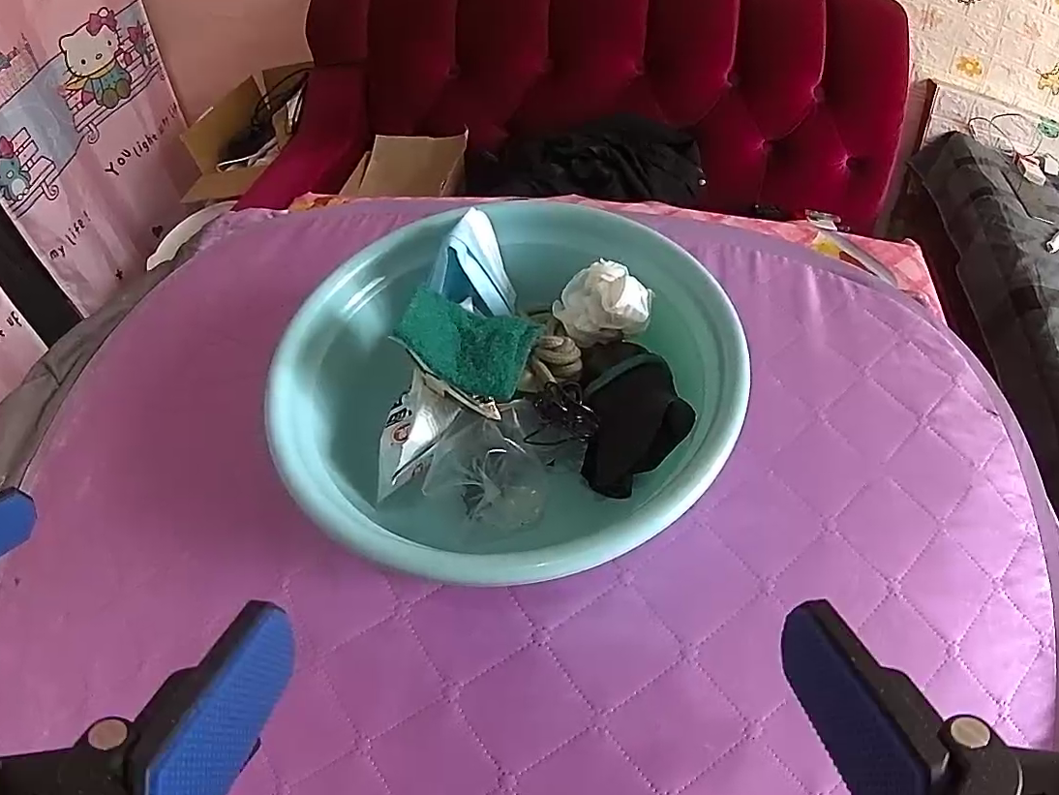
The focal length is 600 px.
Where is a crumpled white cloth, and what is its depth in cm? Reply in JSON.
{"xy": [604, 305], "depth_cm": 34.5}
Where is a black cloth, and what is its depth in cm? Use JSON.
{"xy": [634, 425], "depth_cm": 32.3}
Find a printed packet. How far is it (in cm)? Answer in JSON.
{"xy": [408, 435], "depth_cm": 32.1}
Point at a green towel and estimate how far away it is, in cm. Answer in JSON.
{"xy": [470, 337], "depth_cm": 32.9}
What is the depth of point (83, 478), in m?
0.39
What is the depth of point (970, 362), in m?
0.40
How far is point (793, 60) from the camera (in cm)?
89.4
